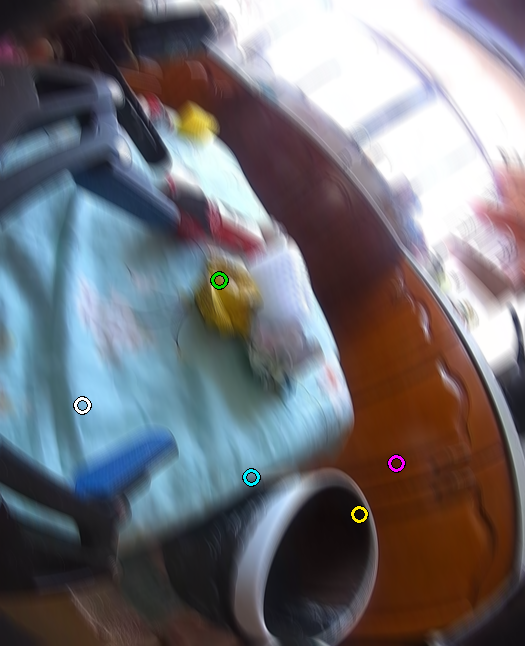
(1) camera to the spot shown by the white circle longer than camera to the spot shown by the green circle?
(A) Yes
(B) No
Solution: B
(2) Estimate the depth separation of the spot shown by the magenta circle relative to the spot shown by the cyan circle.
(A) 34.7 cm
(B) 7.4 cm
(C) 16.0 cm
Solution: A
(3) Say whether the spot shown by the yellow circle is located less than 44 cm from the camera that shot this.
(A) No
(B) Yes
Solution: B
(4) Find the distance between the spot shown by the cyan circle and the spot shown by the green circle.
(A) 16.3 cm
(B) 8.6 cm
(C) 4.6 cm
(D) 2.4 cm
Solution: A
